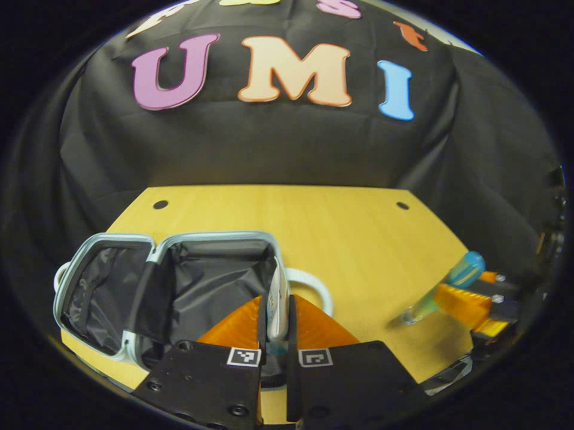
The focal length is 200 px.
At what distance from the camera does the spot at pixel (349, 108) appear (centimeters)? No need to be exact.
52 centimeters or so.

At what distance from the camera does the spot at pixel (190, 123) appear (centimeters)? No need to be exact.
47 centimeters or so.

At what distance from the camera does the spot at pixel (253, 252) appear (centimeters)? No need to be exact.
36 centimeters or so.

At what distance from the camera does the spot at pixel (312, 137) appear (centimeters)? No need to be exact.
58 centimeters or so.

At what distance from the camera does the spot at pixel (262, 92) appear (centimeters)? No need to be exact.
45 centimeters or so.

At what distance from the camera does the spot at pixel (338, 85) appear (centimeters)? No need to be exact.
45 centimeters or so.

